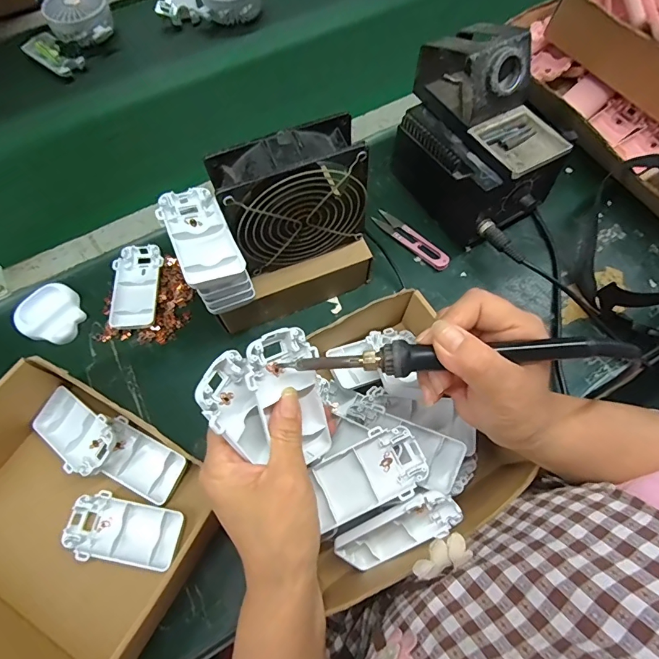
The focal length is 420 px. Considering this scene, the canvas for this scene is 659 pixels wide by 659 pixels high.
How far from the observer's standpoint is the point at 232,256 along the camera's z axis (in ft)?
1.068

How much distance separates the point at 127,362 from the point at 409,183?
0.376 meters

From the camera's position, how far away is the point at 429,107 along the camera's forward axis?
0.440 meters

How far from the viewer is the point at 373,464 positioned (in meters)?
0.313

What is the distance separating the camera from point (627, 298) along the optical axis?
1.336 ft

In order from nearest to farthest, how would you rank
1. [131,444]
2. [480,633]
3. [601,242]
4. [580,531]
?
[480,633]
[580,531]
[131,444]
[601,242]

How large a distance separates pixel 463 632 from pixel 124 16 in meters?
0.855

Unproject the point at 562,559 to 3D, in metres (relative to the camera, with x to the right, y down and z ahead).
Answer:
(0.131, 0.130, 0.237)

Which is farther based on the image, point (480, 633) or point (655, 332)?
point (655, 332)

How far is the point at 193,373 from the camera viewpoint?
41.9 centimetres

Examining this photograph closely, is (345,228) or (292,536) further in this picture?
(345,228)

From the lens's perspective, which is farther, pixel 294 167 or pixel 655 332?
pixel 655 332

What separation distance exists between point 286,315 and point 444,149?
23.2cm

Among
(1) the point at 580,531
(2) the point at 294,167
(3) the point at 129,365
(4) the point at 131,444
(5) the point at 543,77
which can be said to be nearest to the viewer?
(1) the point at 580,531

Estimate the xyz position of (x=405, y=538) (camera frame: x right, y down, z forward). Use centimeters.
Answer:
(5.9, 16.2, 32.4)

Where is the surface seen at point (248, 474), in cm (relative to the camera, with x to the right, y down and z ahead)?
(-4.8, 8.7, 25.2)

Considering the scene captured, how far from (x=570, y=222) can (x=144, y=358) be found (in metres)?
0.496

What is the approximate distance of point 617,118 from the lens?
1.791 ft

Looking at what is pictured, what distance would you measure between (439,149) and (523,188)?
0.312ft

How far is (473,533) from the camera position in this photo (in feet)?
1.005

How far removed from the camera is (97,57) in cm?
63.0

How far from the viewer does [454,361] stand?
23.8cm

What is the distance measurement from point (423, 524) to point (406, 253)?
27.9 cm
